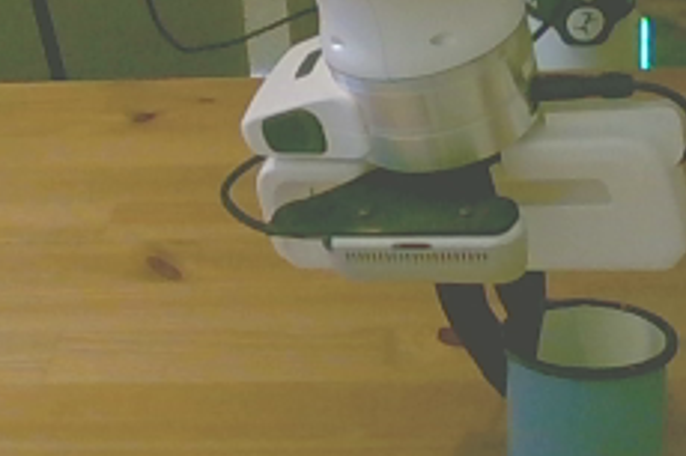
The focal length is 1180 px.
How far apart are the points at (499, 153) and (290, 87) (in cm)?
9.6
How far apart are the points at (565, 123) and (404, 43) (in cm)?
8.5
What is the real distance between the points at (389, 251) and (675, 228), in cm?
13.6
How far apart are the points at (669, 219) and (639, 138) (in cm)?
4.1
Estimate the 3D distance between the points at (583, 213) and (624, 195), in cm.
2.2
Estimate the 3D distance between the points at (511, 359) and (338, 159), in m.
0.149
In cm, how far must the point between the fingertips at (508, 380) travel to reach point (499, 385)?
1.3
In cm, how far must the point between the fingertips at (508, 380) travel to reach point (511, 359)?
3.0
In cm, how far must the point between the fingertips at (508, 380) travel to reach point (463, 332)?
4.8
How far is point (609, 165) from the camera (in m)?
0.492
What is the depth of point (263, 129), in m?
0.515
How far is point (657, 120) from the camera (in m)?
0.490
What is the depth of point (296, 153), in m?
0.519
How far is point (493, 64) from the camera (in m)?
0.470
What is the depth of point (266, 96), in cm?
52.4
